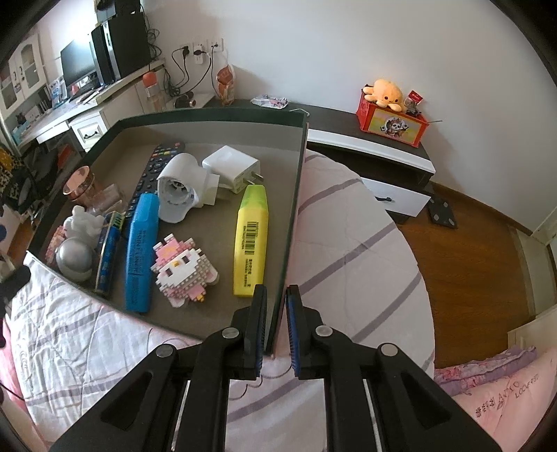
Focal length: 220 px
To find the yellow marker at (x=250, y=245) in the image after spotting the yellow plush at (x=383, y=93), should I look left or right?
Left.
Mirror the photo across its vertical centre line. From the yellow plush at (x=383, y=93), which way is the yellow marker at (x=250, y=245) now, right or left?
Right.
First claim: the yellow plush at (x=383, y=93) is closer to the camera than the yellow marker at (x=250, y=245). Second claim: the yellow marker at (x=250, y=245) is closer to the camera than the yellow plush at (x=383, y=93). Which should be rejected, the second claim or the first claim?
The first claim.
